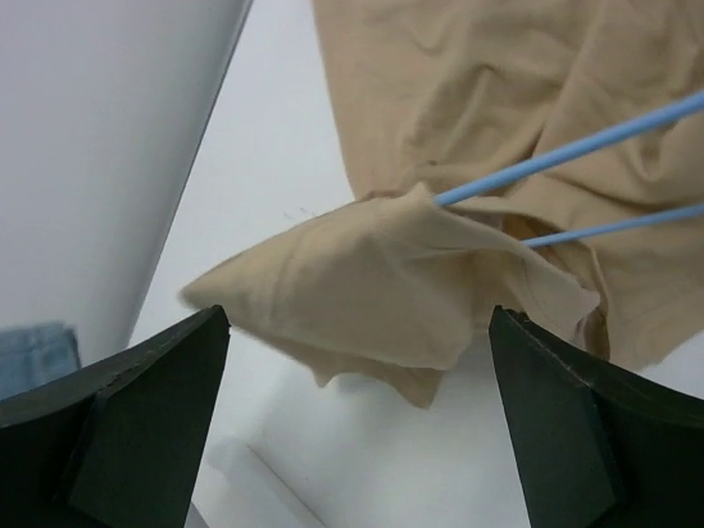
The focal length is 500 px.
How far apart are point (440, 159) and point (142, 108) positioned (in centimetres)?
39.5

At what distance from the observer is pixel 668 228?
26.6 cm

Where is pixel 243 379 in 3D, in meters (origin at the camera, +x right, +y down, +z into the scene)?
(-0.111, 0.119, 0.524)

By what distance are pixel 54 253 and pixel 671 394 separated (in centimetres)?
67.2

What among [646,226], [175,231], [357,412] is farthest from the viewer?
[175,231]

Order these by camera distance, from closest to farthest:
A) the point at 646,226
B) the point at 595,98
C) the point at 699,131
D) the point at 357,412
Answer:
the point at 699,131 → the point at 646,226 → the point at 595,98 → the point at 357,412

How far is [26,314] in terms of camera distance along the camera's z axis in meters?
0.62

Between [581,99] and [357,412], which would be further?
[357,412]

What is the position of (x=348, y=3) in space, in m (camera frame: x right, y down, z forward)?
(-0.003, -0.230, 0.438)

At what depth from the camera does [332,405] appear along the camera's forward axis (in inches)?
17.49

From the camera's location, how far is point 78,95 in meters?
0.55

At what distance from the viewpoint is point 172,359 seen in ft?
0.38

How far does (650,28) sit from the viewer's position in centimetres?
27.7

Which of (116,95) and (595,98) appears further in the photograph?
(116,95)

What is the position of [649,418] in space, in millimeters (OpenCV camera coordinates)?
(39, 20, 64)

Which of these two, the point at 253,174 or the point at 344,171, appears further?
the point at 253,174

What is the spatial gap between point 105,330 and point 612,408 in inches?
28.88

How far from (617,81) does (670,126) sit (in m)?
0.05

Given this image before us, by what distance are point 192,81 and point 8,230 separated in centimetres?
26.4

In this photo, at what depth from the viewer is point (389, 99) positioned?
41.3 cm

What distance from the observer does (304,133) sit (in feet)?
1.59

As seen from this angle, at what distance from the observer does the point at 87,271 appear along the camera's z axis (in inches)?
25.45

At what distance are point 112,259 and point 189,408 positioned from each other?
600 millimetres
